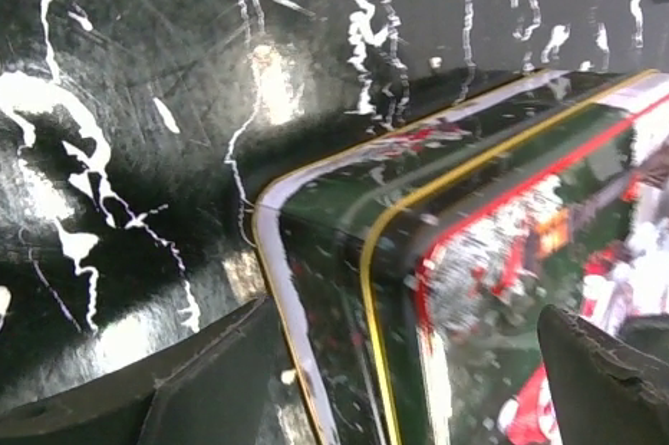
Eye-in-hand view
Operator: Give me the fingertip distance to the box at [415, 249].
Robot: That's about 1.2 in.
